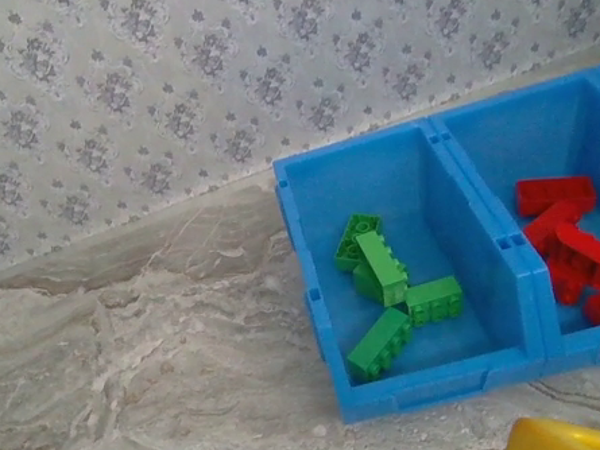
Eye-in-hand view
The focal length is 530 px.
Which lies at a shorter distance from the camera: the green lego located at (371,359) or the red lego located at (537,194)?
The green lego.
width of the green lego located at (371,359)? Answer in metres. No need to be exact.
About 0.03 m across.
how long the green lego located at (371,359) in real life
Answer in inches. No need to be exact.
3 in end to end.
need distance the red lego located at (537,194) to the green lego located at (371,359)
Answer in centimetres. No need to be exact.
Estimated: 25 cm.
